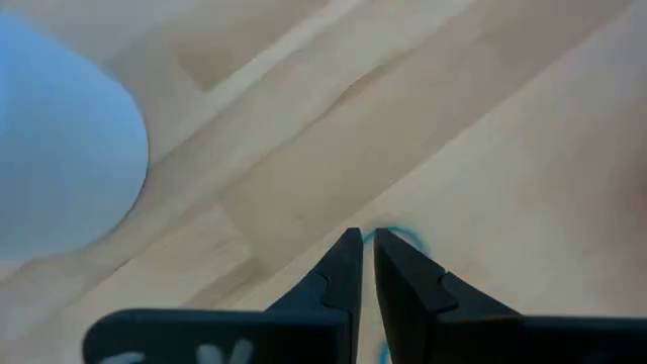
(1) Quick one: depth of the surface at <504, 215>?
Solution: 152 millimeters
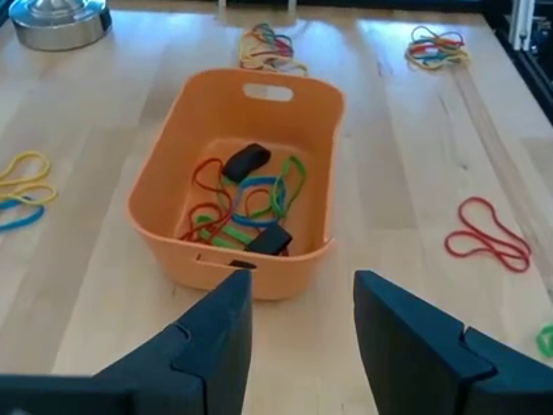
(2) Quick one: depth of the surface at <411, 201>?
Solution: 409 millimeters
